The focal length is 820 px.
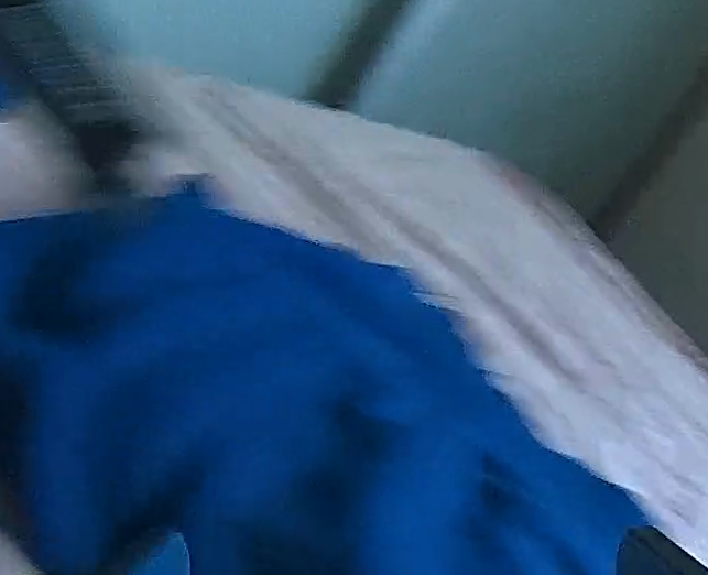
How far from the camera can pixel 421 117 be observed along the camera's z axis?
118.1 cm

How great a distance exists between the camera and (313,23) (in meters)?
1.00

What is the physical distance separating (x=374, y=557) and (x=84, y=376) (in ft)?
0.32

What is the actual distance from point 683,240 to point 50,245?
149.9 cm

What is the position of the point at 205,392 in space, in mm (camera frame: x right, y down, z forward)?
(-47, 33, 258)

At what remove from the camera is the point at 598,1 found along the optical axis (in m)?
1.22

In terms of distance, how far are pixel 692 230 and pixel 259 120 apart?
126.1 cm

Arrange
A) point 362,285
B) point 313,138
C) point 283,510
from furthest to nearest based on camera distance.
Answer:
point 313,138, point 362,285, point 283,510

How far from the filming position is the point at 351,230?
0.45 meters

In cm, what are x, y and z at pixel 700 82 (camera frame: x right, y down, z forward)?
(69.4, -42.6, 152.7)

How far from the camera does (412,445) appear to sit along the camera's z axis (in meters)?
0.28

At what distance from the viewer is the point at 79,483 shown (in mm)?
200

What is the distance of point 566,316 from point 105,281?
0.37m

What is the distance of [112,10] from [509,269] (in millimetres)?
544

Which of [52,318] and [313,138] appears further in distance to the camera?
[313,138]

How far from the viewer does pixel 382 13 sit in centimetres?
103.5

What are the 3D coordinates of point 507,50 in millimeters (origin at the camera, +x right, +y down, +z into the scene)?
(224, -357, 1180)

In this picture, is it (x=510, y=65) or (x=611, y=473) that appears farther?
(x=510, y=65)

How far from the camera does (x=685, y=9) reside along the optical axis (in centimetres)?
135.4

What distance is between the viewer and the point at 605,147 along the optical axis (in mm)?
1522

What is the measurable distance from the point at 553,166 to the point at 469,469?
1263 millimetres

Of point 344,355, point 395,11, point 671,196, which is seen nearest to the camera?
point 344,355

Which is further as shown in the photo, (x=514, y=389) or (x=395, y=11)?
(x=395, y=11)
